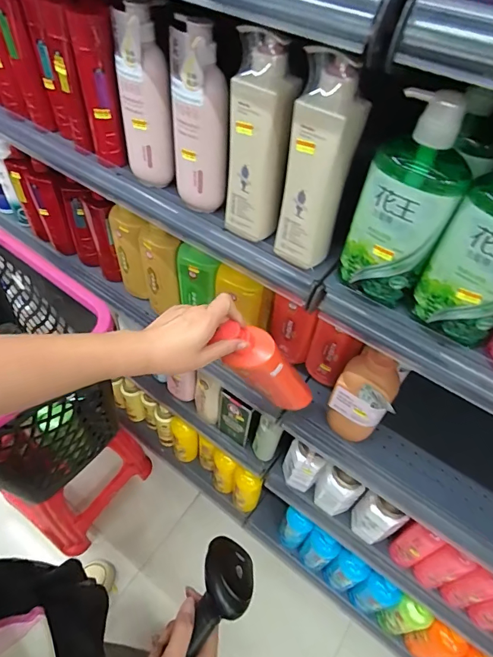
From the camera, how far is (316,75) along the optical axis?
1.270 ft

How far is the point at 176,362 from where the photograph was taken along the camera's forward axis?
0.468m

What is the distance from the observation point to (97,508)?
121.0cm

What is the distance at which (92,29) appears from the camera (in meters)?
0.500

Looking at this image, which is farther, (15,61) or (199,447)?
(199,447)

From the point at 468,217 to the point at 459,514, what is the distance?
0.515 meters

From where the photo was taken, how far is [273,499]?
117.2 cm

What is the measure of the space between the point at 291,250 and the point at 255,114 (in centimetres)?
15.6

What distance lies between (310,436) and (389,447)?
0.141m

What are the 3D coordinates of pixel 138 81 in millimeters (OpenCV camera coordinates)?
(-132, -301, 493)

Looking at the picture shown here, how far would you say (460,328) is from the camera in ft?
1.416

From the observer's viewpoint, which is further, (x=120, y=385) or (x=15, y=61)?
(x=120, y=385)

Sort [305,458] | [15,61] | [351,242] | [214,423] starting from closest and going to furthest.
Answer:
[351,242] < [15,61] < [305,458] < [214,423]

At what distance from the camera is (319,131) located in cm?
39.5

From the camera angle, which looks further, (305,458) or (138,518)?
(138,518)

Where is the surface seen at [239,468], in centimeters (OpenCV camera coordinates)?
(-2.1, 38.9, 112.3)

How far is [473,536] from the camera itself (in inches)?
25.62

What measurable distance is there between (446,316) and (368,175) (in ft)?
0.556

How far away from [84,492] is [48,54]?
1238 millimetres

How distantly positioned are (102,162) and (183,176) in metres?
0.183

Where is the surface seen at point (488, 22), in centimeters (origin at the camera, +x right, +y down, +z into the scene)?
(16.1, -20.4, 26.9)

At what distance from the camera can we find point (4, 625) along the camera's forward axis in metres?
0.349

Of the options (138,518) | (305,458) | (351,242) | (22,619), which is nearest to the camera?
(22,619)
